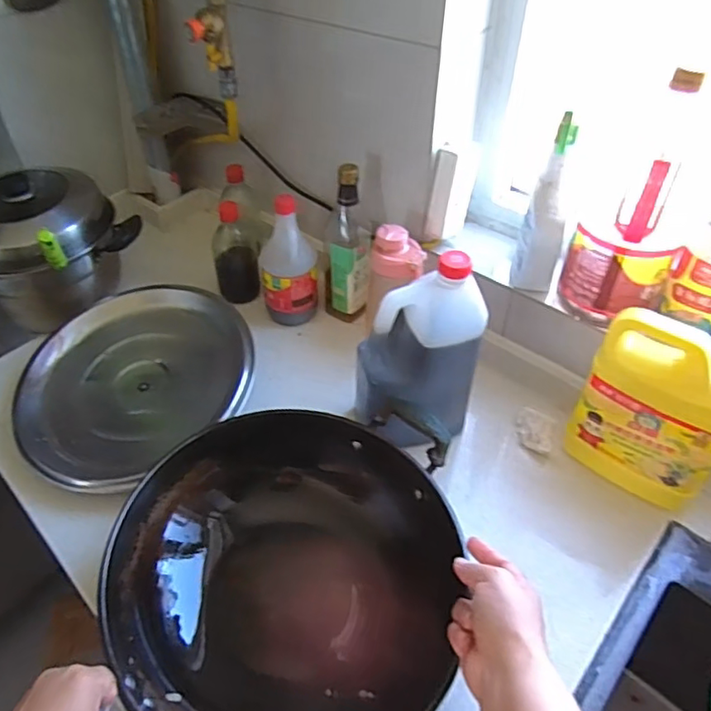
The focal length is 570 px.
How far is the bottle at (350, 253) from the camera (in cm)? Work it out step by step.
Edges: (347, 163), (347, 322)
Real size ≈ 24.1 cm
Size in the image = 322 - 163 = 159 px
Depth = focal length · real size / size in the image = 570 · 24.1 / 159 = 86.4 cm
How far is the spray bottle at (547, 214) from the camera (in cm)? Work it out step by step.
Edges: (572, 111), (521, 290)
Real size ≈ 22.5 cm
Size in the image = √((572 - 521)² + (290 - 111)²) = 186 px
Depth = focal length · real size / size in the image = 570 · 22.5 / 186 = 69.0 cm
